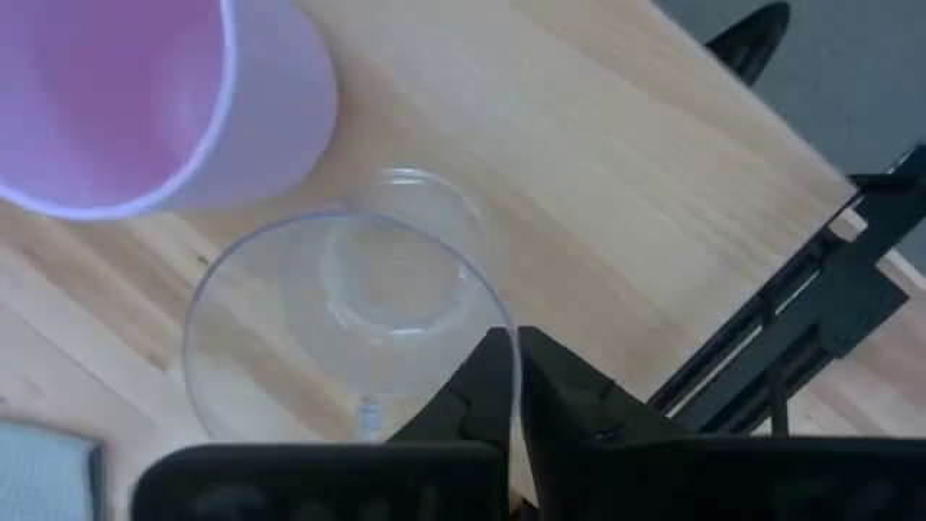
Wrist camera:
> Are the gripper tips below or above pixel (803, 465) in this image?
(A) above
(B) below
A
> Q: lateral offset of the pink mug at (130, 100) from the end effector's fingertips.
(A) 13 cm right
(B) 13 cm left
B
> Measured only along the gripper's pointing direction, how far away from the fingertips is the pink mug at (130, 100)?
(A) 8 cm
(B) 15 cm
A
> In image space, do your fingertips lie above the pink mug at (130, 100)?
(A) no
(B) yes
A
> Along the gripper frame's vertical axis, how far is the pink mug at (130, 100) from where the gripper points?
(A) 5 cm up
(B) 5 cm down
A
